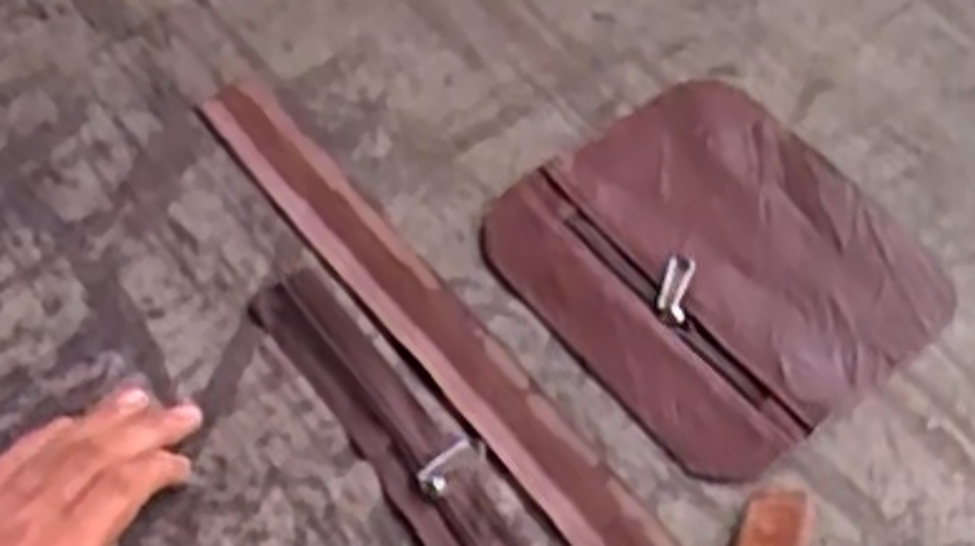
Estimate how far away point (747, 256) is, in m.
0.66
